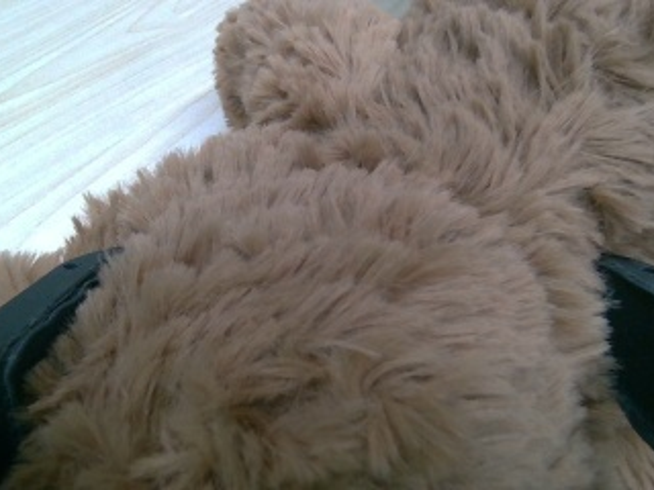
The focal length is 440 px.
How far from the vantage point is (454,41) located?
3.97 inches

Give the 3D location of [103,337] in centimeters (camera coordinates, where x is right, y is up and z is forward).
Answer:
(-3.2, -1.3, 6.2)

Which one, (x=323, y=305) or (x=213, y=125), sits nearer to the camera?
(x=323, y=305)

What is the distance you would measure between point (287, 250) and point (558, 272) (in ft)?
0.15

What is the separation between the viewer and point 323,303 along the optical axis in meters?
0.06

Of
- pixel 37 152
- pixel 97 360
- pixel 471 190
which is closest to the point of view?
pixel 97 360

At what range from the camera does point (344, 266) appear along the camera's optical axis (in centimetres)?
6.6

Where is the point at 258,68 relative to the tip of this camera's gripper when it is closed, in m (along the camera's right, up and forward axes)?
(-0.024, 0.054, 0.005)

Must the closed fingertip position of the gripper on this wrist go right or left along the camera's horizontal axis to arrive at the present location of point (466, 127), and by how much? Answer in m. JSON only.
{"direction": "right", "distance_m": 0.022}

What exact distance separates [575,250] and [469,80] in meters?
0.04

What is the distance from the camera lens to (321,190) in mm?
75

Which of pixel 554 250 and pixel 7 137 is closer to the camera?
pixel 554 250

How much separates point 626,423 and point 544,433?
0.03 metres

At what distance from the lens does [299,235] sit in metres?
0.07

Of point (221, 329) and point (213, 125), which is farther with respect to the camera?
point (213, 125)

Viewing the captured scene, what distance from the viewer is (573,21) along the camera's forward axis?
0.318ft

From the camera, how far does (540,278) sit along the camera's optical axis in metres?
0.07

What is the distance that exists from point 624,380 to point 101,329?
0.08 m

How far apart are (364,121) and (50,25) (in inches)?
8.03

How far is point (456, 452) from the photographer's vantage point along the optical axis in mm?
55

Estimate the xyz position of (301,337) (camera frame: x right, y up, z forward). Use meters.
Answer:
(-0.004, -0.013, 0.060)

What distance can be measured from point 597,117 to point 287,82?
0.07 m

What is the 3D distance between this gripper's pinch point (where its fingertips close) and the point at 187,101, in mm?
132

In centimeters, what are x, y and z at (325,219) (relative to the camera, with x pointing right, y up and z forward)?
(0.0, 0.4, 7.1)

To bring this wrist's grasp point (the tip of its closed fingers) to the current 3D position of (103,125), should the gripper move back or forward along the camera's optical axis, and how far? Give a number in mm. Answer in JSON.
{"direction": "forward", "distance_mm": 76}

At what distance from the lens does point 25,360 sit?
59 mm

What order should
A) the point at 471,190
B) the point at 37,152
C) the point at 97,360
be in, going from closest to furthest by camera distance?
1. the point at 97,360
2. the point at 471,190
3. the point at 37,152
